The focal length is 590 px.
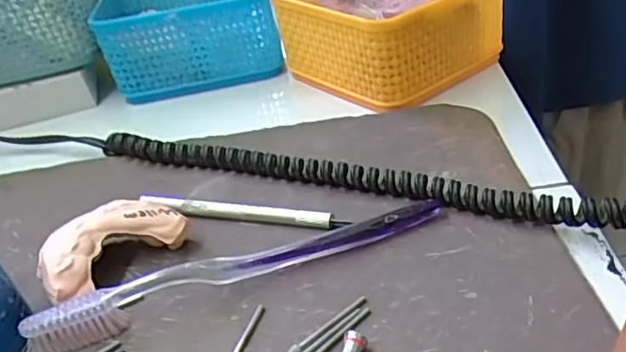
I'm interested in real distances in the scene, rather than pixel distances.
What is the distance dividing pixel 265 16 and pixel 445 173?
205mm

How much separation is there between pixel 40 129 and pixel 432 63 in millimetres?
302

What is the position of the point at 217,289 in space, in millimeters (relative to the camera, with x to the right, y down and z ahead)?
(-42, 52, 274)

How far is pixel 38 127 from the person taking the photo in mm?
490

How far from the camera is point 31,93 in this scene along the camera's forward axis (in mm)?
477

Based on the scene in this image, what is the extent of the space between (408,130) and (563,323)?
180 millimetres

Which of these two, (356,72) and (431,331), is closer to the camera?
(431,331)

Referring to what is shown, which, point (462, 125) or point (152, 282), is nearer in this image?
point (152, 282)

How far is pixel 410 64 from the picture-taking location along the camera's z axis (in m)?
0.387

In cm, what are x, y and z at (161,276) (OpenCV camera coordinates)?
(-6.4, 4.4, 26.7)

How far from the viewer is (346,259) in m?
0.279

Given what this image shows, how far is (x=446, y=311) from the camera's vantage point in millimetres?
237

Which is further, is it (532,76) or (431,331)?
(532,76)

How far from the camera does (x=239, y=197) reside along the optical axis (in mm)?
338

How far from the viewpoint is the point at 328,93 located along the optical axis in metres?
0.445

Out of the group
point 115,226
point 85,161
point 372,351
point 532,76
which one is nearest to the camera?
point 372,351

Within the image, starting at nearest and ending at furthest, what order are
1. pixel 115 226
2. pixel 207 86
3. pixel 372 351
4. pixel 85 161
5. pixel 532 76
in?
pixel 372 351, pixel 115 226, pixel 85 161, pixel 207 86, pixel 532 76

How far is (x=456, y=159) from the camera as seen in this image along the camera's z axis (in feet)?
1.098

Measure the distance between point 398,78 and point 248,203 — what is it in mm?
135

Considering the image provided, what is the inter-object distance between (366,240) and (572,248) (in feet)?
0.321

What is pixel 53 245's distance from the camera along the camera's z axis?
0.288m

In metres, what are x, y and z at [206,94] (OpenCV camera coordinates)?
(-0.079, -0.062, 0.479)

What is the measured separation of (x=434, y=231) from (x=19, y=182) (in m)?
0.270
